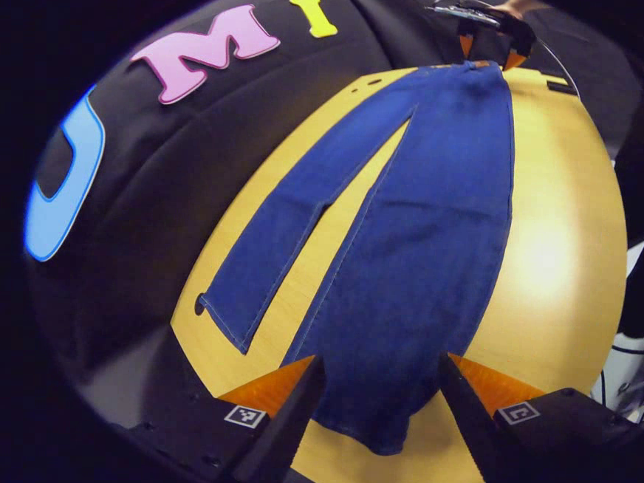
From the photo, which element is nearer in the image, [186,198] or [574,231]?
[574,231]

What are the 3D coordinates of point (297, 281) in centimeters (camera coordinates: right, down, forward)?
(-3.6, 6.3, 32.5)

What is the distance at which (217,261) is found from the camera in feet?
1.549

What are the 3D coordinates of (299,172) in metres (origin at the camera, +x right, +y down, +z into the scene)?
(-0.052, -0.163, 0.479)

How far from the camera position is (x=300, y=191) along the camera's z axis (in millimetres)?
438

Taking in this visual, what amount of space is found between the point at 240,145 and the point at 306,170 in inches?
7.39

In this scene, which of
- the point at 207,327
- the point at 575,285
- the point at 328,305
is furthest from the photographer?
the point at 207,327

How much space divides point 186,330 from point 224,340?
163 millimetres

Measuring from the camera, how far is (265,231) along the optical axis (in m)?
0.429

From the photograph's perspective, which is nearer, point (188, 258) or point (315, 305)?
point (315, 305)

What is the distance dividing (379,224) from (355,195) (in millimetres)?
84

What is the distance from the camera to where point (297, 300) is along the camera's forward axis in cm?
30.6

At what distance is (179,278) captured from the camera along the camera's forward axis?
0.484 m

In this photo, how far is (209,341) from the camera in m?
0.373

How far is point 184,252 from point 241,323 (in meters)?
0.260

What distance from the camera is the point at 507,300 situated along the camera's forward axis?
0.167m

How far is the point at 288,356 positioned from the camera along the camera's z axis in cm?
26.8
